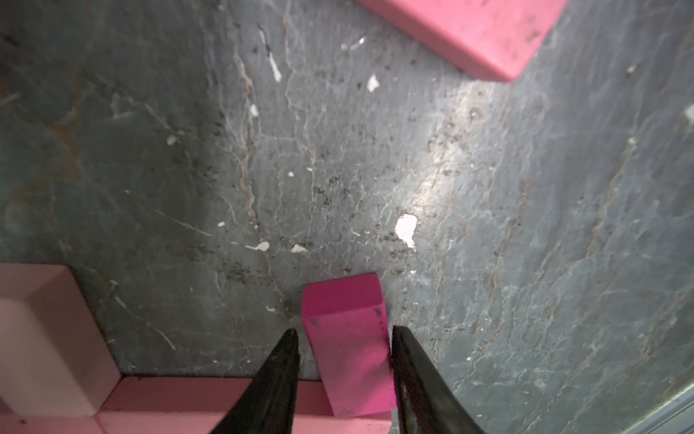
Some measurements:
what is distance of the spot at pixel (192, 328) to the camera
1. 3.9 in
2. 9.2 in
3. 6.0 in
1
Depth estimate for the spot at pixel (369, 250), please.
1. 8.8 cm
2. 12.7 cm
1
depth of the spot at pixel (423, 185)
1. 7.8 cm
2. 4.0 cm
1
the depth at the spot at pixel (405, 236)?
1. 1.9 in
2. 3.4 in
2
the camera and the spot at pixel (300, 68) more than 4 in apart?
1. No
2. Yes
1
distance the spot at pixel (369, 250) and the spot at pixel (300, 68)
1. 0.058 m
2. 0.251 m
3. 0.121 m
1
